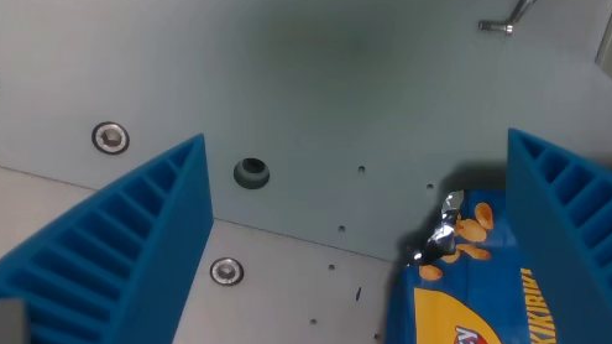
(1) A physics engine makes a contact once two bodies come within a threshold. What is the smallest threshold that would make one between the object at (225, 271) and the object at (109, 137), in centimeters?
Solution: ~8 centimeters
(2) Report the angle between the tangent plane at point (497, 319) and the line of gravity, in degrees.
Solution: ~38°
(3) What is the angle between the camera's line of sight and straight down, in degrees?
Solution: ~30°
